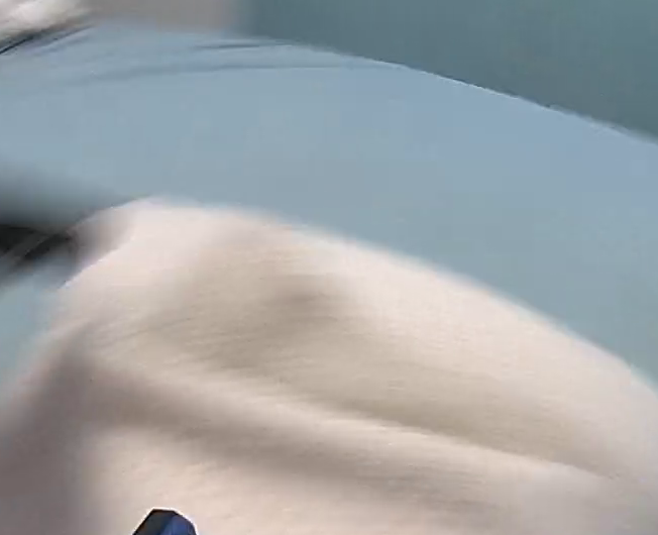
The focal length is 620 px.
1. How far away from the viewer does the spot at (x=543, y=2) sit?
Approx. 145 centimetres.
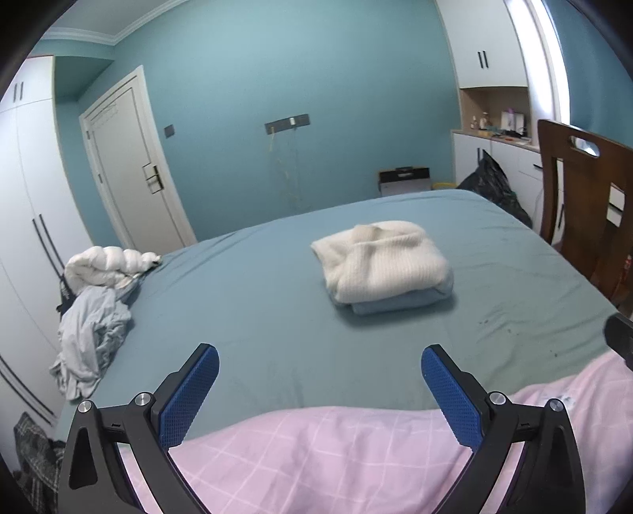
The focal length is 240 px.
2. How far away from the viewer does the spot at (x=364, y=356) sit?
Approx. 39 centimetres.
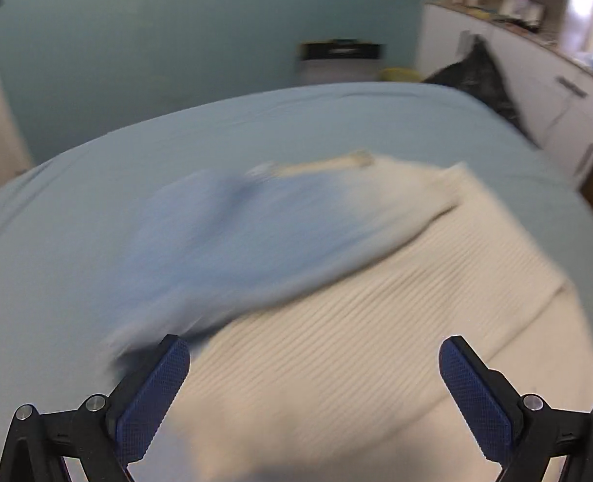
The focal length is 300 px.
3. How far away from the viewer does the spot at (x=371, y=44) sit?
Approx. 120 centimetres.
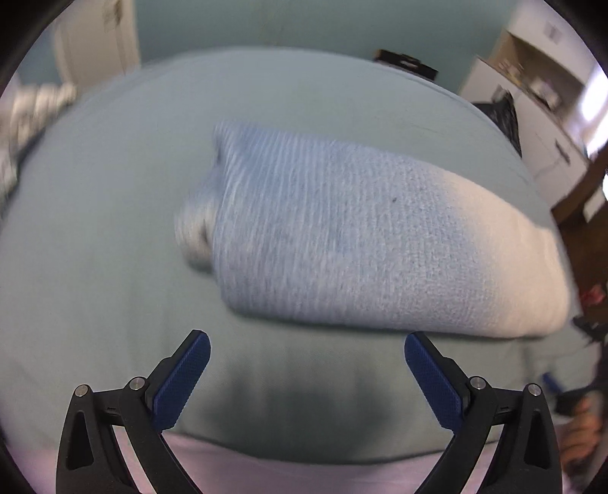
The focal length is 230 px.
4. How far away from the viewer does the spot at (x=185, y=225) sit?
Approx. 17 centimetres.
